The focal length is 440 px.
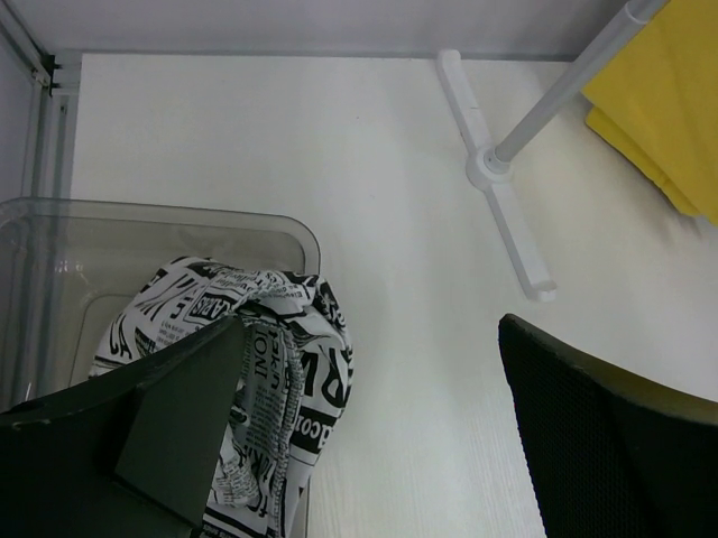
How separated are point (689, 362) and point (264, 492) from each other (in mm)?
524

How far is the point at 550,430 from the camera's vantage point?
107 mm

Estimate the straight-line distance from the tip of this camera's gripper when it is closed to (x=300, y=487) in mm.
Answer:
255

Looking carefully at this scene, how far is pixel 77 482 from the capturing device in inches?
2.69

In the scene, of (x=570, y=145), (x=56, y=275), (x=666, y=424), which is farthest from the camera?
(x=570, y=145)

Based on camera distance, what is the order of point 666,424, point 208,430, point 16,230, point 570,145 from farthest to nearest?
1. point 570,145
2. point 16,230
3. point 208,430
4. point 666,424

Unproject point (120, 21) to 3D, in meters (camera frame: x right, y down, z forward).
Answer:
(-0.299, -0.304, 0.531)

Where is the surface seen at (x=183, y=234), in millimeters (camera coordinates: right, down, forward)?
(-179, -35, 431)

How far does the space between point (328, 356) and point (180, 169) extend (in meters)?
0.317

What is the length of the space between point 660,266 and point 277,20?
598mm

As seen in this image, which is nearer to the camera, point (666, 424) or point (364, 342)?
point (666, 424)

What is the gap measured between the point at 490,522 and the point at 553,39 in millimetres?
667

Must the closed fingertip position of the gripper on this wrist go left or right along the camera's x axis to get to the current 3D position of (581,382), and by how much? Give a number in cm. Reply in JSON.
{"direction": "right", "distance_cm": 4.4}

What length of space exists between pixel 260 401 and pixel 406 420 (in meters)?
0.162

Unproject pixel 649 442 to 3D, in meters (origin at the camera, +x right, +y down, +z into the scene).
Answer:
(0.045, 0.027, 0.068)

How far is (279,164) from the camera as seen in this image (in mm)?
543

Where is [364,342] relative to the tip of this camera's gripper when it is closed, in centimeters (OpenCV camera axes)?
(-0.2, 6.2, 34.0)

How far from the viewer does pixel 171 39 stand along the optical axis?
56.4cm

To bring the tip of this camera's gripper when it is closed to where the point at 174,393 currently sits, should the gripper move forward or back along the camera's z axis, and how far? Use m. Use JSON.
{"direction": "back", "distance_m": 0.049}

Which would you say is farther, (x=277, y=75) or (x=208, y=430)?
(x=277, y=75)

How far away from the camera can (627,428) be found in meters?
0.074

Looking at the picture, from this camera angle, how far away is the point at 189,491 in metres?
0.108

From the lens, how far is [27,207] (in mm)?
393

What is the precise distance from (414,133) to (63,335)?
0.473 metres

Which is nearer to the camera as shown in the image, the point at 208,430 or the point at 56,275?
the point at 208,430

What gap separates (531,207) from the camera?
1.892ft

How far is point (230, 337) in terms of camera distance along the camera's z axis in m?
0.137
